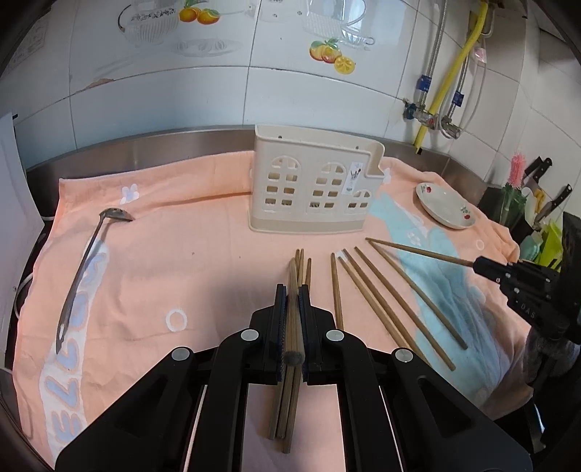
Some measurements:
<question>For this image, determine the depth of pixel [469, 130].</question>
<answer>48.1 cm</answer>
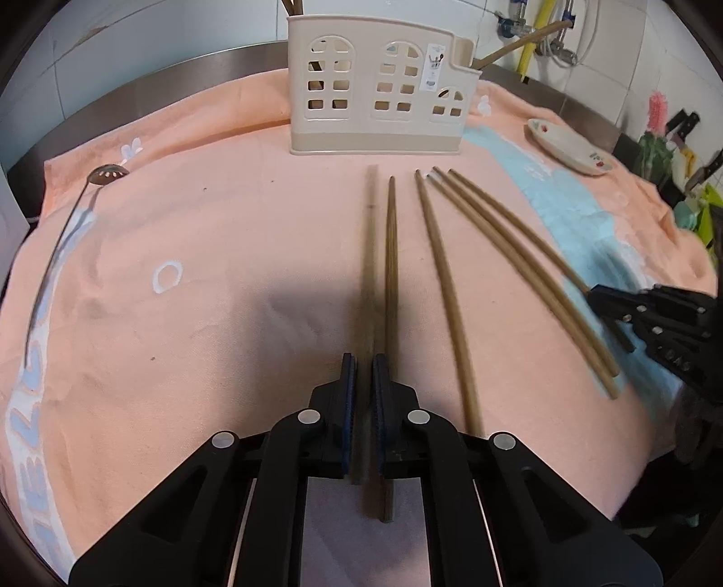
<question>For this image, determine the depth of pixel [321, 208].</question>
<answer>19.6 cm</answer>
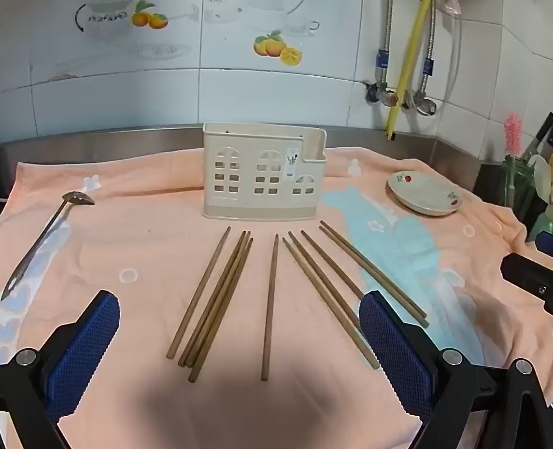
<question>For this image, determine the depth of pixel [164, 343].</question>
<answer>26.7 cm</answer>
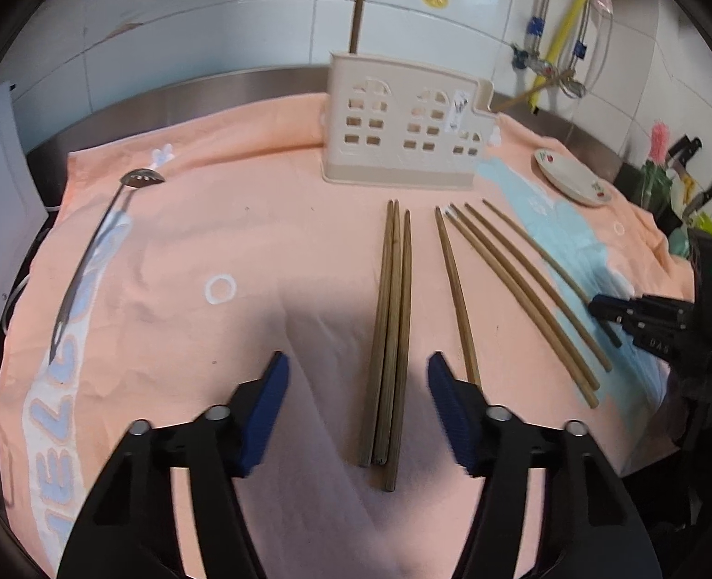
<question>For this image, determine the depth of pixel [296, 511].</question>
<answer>11.0 cm</answer>
